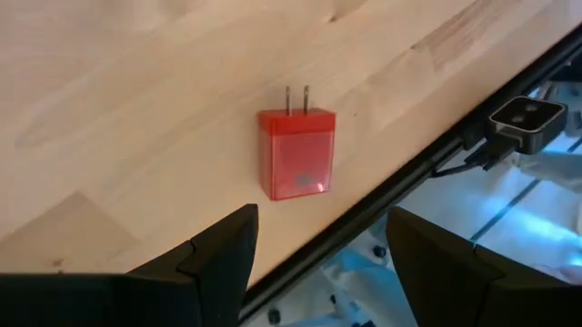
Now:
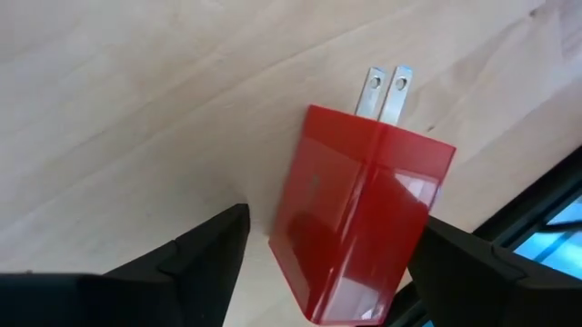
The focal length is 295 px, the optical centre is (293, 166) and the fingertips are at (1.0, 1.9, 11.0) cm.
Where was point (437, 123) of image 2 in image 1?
[359, 110]
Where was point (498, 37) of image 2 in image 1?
[393, 61]
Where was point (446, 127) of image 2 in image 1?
[365, 112]
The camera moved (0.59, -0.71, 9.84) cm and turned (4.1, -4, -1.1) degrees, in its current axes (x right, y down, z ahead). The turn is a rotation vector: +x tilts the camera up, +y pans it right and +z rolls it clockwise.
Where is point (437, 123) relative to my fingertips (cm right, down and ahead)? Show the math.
Match in image 1: (359, 110)
Lens distortion: small
Without the rotation = (359, 110) rotated by (-4.1, 4, 1.1) degrees = (381, 132)
Parallax in x = 381 − 437 = -56 px
Pixels from centre = 381 − 293 = 88 px
Depth = (focal length × move right − pixels from centre × move ahead) / parallax = (295 × 0.59 − 88 × 9.84) / (-56) = (174.05 − 865.92) / (-56) = -691.87 / (-56) = 12.4 cm
Right of the camera = (x − centre x) × depth / focal length = (437 − 293) × 12.4 / 295 = 6.1 cm
Down from the camera = (y − centre y) × depth / focal length = (123 − 166) × 12.4 / 295 = -1.8 cm
From the fingertips = (right, down, depth) − fingertips = (6.1, -1.8, 12.4) − (1.0, 1.9, 11.0) = (5.1, -3.7, 1.4) cm
Between the fingers? no
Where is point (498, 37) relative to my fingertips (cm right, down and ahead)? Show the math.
Match in image 1: (393, 61)
Lens distortion: small
Without the rotation = (393, 61) rotated by (-4.1, 4, 1.1) degrees = (416, 84)
Parallax in x = 416 − 498 = -82 px
Pixels from centre = 416 − 293 = 123 px
Depth = (focal length × move right − pixels from centre × move ahead) / parallax = (295 × 0.59 − 123 × 9.84) / (-82) = (174.05 − 1210.32) / (-82) = -1036.27 / (-82) = 12.6 cm
Right of the camera = (x − centre x) × depth / focal length = (498 − 293) × 12.6 / 295 = 8.8 cm
Down from the camera = (y − centre y) × depth / focal length = (37 − 166) × 12.6 / 295 = -5.5 cm
From the fingertips = (right, down, depth) − fingertips = (8.8, -5.5, 12.6) − (1.0, 1.9, 11.0) = (7.8, -7.4, 1.6) cm
Between the fingers? no
